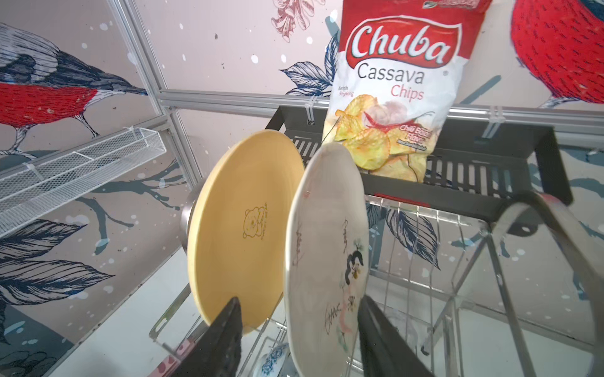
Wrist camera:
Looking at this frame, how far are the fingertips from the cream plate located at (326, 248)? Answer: About 0.121 meters.
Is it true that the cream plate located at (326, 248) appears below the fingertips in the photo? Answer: No.
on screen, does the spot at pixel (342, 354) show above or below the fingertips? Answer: Below.
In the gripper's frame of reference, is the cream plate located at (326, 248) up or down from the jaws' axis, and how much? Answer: Down 0.060 meters.
